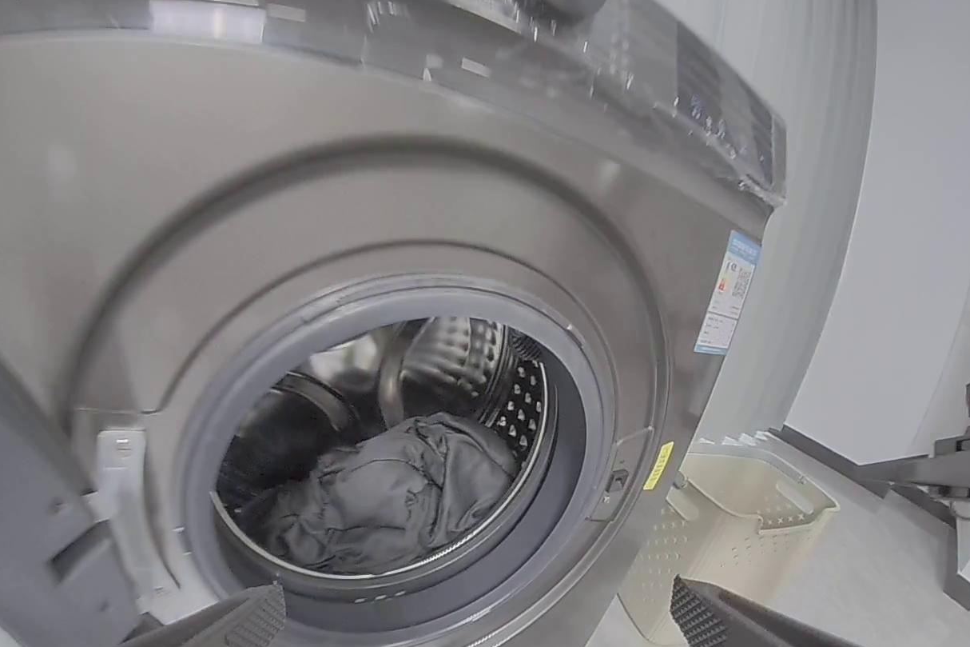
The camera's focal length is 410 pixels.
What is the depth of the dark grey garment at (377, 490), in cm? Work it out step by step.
Real size ≈ 13.6 cm
Opposite edges: (357, 445), (410, 561)
Size in pixels = √((410 − 357)² + (561 − 445)²) = 128 px
Depth = focal length × real size / size in pixels = 410 × 13.6 / 128 = 43.6 cm
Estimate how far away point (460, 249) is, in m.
0.225
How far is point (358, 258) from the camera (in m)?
0.204
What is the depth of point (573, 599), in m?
0.442
